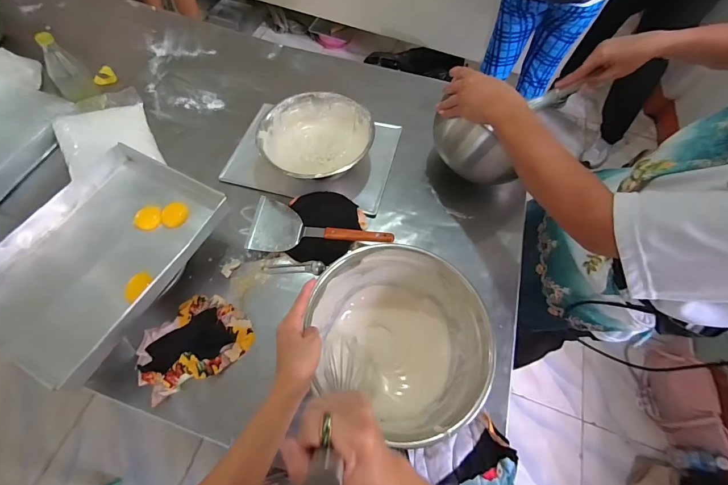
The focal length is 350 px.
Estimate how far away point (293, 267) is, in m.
0.64
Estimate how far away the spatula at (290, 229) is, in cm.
66.7
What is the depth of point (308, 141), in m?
0.70
